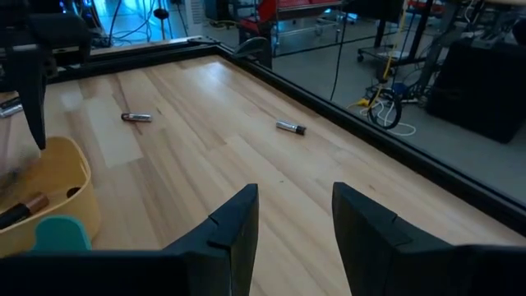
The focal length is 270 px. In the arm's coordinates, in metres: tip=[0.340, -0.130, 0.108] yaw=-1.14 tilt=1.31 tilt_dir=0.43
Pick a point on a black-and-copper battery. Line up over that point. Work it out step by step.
Black-and-copper battery: pixel (285, 126)
Where the gripper would land: below the picture
Error right in the picture ≈ 0.018 m
Error up in the picture ≈ 0.247 m
Picture right, in the arm's axes = (cos(yaw), sin(yaw)) = (cos(-1.14), sin(-1.14)) = (0.418, -0.909)
Picture up, in the arm's axes = (-sin(yaw), cos(yaw)) = (0.909, 0.418)
Move = error right × picture right + error up × picture up = 0.018 × (0.418, -0.909) + 0.247 × (0.909, 0.418) = (0.232, 0.087) m
Target = tip + move = (0.340, -0.130) + (0.232, 0.087) = (0.572, -0.043) m
Distance to move = √(0.232² + 0.087²) = 0.248 m
Lined up to begin with (within 0.02 m)? 0.248 ≥ 0.02, so no
